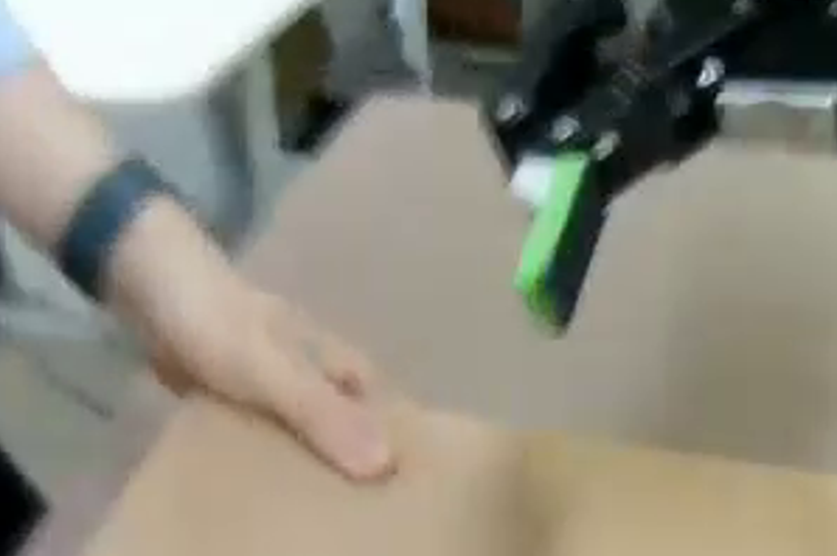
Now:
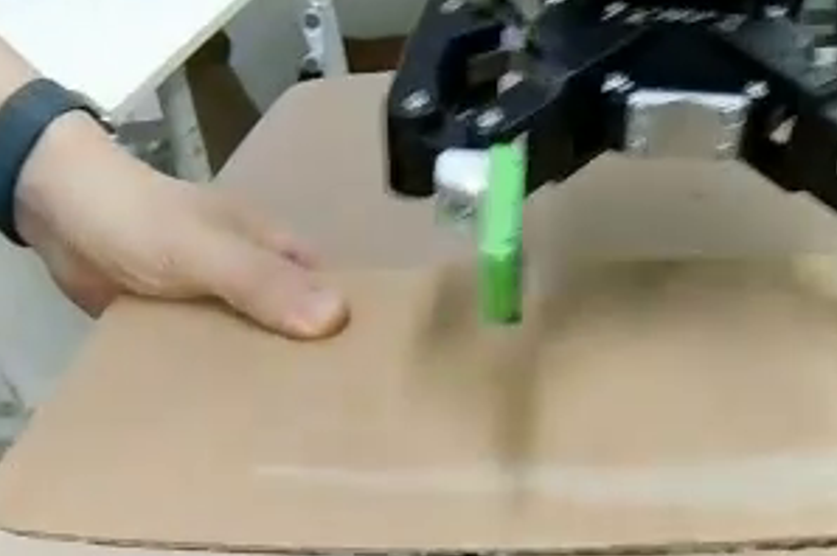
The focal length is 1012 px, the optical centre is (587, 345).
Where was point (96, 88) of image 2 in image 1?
[183, 56]
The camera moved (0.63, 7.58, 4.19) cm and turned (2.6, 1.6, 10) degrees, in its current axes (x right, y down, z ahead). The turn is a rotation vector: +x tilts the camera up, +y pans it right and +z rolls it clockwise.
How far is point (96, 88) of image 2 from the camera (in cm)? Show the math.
Match in image 1: (183, 56)
Lens distortion: too large to triangulate
Depth ≈ 84.6 cm
